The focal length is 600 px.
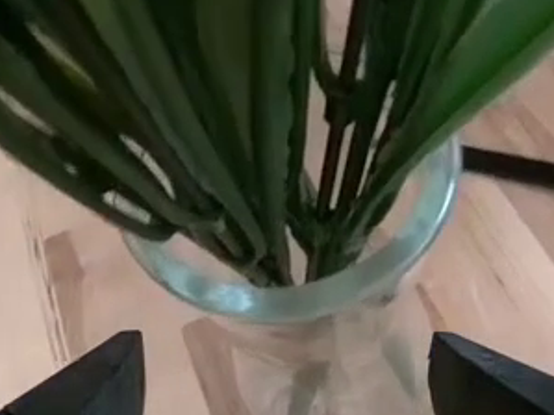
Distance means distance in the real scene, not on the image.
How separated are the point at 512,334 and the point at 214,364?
104 millimetres

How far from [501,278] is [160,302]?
12.6 centimetres

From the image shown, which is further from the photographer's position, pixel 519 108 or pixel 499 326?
pixel 519 108

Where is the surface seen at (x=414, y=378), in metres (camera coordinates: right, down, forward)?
(0.046, 0.058, 0.201)

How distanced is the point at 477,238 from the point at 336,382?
0.246ft

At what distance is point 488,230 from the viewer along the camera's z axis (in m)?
0.23

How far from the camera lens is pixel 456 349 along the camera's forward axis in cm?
9.5

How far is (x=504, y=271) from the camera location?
0.22 meters

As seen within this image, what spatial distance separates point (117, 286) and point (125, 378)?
154 millimetres

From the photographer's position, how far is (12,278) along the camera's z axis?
244 millimetres

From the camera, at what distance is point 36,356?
0.22 metres

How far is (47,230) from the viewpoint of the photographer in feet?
0.83

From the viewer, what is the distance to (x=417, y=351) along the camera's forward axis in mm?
206

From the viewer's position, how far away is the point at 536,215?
225 mm

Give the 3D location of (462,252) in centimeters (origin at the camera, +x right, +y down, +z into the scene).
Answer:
(6.7, 1.7, 22.2)

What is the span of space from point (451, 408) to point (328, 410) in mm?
112

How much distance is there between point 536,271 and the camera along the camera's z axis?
0.21 meters

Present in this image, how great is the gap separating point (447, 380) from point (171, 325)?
14.5 centimetres

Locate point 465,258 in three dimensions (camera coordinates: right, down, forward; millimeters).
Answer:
(68, 19, 221)
